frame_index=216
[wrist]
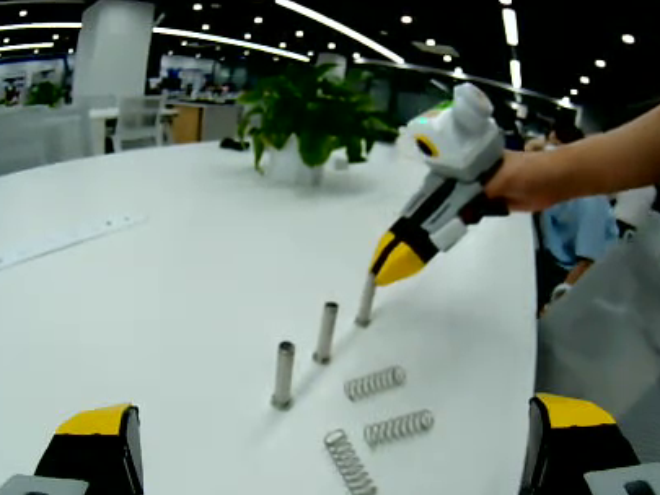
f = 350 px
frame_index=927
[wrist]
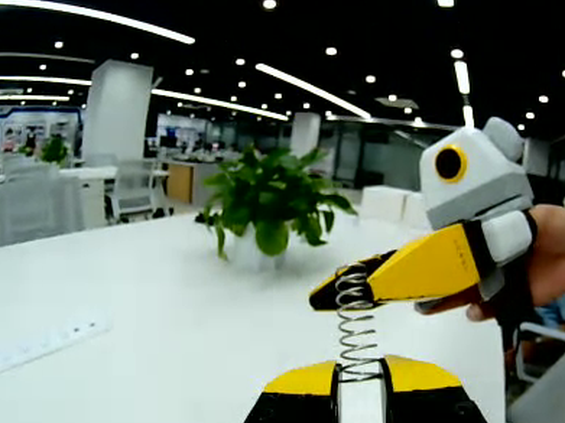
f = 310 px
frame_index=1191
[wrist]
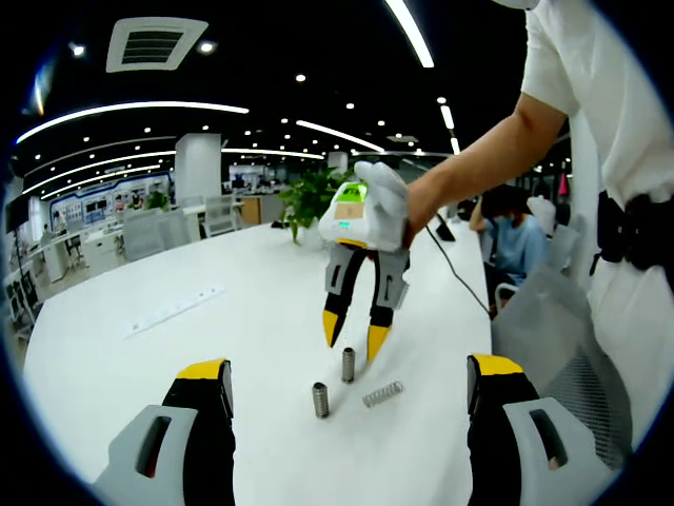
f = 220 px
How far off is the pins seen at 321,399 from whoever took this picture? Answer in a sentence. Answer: It's 19.7 cm away.
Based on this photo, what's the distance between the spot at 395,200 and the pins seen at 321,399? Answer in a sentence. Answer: I get 20.4 cm.
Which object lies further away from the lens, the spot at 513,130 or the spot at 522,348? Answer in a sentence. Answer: The farther one is the spot at 522,348.
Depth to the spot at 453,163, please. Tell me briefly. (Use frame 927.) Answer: Depth: 19.1 cm.
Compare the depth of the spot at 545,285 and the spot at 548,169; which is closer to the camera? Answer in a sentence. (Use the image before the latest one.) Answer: The spot at 545,285 is in front.
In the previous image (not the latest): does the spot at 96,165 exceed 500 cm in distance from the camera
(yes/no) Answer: No
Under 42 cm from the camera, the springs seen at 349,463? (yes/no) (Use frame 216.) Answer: Yes
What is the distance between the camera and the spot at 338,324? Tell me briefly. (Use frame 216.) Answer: Close to 34.7 cm.
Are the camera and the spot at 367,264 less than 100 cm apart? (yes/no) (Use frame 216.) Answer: Yes
